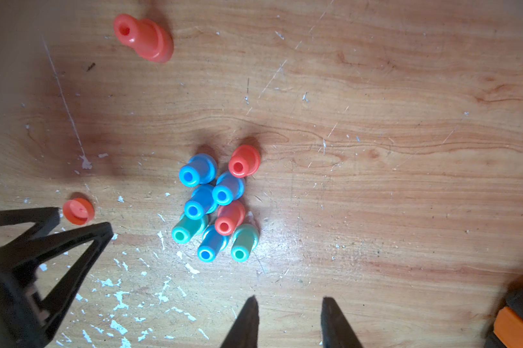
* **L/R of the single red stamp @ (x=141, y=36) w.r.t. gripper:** left
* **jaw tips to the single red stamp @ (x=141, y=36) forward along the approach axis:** 4.6 inches
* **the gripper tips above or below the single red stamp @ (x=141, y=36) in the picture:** below
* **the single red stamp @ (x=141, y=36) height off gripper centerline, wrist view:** up: 4.3 inches
